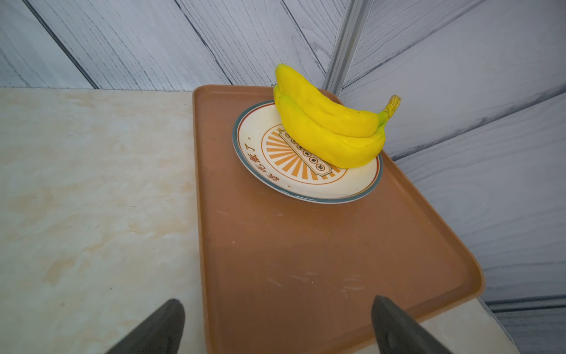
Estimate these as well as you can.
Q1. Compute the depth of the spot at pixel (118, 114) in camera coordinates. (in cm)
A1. 27 cm

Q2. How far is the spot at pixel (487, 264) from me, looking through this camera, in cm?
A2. 25 cm

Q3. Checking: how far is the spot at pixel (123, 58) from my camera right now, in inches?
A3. 12 in

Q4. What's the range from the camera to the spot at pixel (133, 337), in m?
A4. 0.07 m

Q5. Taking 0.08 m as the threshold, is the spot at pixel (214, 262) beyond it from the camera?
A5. Yes

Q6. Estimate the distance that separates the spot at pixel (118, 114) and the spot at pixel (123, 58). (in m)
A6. 0.11 m

